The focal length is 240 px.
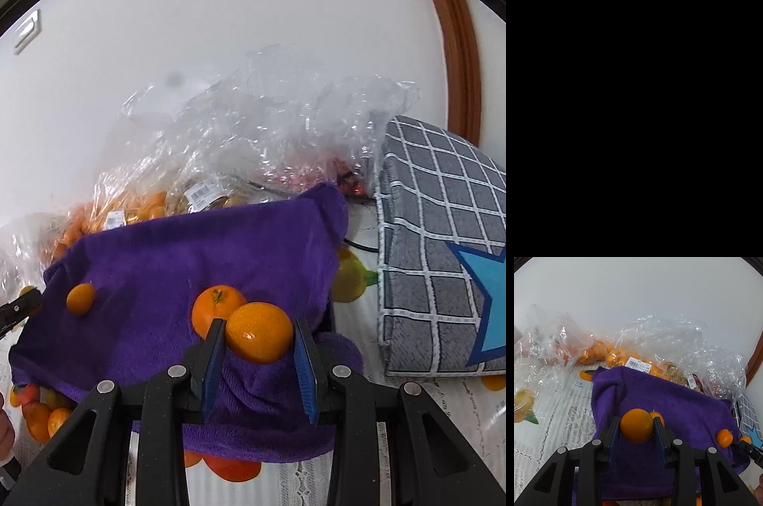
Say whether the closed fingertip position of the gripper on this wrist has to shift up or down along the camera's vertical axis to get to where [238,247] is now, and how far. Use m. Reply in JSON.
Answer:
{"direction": "up", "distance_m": 0.048}

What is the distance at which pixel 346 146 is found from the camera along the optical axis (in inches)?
8.51

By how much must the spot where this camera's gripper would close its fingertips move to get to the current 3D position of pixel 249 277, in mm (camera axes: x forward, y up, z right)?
(83, 21, -7)

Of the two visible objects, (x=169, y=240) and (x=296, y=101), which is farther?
(x=169, y=240)

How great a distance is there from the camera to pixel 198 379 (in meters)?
0.073

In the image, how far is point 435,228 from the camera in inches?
6.78

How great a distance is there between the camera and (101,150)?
1.169ft

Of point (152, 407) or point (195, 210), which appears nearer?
point (152, 407)

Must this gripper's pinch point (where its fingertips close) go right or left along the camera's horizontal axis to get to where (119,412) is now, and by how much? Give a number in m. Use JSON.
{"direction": "left", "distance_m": 0.049}

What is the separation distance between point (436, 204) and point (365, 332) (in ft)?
0.482

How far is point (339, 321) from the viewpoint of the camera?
6.55 inches

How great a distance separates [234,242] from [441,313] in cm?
19.9

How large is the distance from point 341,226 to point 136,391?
0.204m

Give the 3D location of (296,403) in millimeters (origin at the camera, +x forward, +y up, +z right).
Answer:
(120, -89, 25)

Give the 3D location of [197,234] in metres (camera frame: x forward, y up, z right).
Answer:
(0.259, 0.021, -0.061)

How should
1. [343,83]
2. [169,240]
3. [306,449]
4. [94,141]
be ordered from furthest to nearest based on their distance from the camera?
1. [94,141]
2. [169,240]
3. [343,83]
4. [306,449]

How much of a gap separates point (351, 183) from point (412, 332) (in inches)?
7.88

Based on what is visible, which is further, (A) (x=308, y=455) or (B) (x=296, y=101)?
(B) (x=296, y=101)

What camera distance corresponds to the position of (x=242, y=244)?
24.2 cm

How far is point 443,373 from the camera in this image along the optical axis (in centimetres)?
9.8

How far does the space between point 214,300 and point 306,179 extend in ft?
0.580

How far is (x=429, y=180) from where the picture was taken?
0.637 feet

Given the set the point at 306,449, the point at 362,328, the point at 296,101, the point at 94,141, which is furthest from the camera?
the point at 94,141

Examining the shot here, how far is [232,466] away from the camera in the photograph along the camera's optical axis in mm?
102

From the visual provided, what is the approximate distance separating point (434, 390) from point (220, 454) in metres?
0.142

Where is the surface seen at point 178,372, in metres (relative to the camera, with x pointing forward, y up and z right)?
(0.074, -0.042, -0.027)

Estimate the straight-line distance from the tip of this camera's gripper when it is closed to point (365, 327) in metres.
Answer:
0.085
